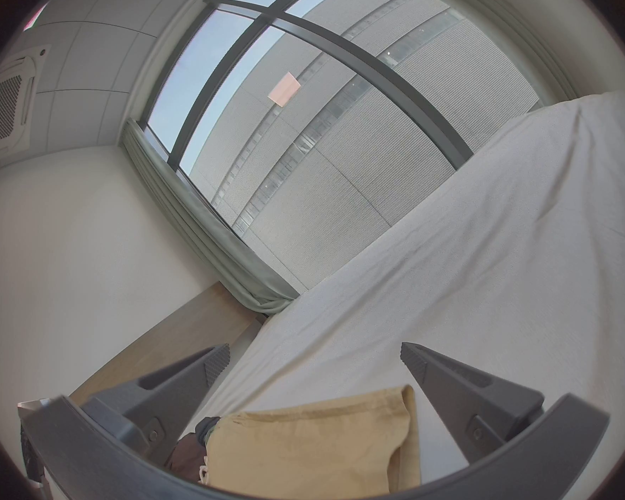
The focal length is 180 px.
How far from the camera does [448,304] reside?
9.21 inches

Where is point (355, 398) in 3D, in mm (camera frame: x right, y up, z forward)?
(62, -218, 219)

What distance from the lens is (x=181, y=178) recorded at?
4.266 feet

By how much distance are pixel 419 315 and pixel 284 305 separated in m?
1.040

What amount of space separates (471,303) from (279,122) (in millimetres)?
1268

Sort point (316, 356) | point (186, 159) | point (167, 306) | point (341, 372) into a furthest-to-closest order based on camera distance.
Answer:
point (186, 159) → point (167, 306) → point (316, 356) → point (341, 372)

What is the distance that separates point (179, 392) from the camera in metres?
0.045

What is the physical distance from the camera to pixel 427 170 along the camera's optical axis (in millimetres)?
853

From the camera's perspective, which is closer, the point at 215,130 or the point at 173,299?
the point at 173,299

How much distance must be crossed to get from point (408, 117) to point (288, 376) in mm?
1264

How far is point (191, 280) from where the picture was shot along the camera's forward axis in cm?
115.4

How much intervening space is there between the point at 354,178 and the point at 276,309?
964mm

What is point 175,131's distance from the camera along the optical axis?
50.04 inches

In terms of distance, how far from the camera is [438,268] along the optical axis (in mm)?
325

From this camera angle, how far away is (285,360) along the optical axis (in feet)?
1.664

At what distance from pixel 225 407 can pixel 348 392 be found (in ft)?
1.794

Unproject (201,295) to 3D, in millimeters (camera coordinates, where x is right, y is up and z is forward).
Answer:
(-745, -301, 1101)

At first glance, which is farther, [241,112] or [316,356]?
[241,112]

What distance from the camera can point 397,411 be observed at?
151mm

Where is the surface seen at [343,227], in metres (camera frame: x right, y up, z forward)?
(0.187, 0.136, 1.098)

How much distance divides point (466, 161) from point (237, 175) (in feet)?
4.544

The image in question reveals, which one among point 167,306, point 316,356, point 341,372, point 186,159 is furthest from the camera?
point 186,159

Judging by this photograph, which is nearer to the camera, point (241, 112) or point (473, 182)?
point (473, 182)
